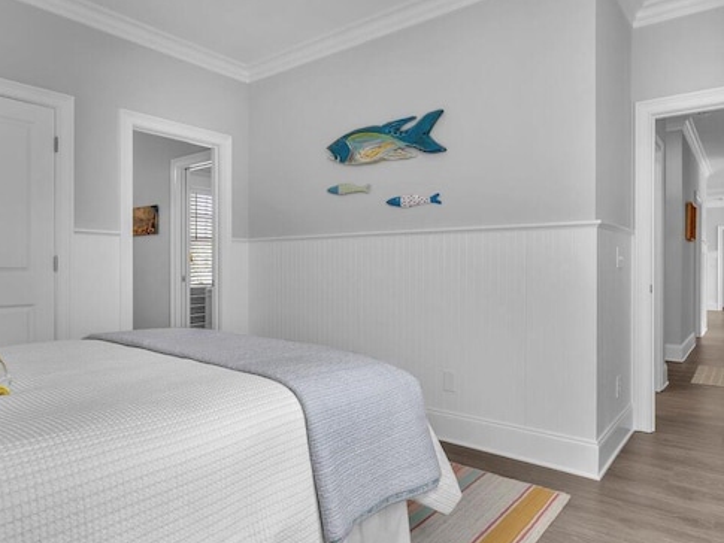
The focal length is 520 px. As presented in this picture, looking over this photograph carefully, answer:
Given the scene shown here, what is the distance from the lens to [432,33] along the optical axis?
10.3 feet

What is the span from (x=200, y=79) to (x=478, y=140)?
2.23 metres

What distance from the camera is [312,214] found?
382cm

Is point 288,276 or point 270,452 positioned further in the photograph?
point 288,276

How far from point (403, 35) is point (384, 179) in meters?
0.91

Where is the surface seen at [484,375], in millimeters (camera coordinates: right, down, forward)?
(694, 587, 2907)

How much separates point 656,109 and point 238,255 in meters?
3.11

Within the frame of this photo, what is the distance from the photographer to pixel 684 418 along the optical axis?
343 cm

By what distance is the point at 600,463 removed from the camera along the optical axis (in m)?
2.55

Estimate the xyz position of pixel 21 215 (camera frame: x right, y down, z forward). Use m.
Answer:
(-1.92, -0.32, 2.99)

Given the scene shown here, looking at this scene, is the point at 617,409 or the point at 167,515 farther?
the point at 617,409

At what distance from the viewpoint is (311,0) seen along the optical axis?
318 cm

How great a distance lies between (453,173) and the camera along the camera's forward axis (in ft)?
10.0

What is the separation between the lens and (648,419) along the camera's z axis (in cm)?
318

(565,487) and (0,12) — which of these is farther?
(0,12)

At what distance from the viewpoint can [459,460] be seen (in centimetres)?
276

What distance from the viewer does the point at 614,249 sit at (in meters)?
2.85

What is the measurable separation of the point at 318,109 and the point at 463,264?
1.66 meters

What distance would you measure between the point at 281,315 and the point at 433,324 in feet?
4.52

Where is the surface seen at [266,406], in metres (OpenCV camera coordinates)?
(-0.24, 0.34, 1.30)

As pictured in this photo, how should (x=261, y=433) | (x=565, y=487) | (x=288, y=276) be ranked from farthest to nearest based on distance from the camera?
(x=288, y=276) → (x=565, y=487) → (x=261, y=433)

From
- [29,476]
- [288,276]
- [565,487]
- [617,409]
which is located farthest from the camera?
[288,276]

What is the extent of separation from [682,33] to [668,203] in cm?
271
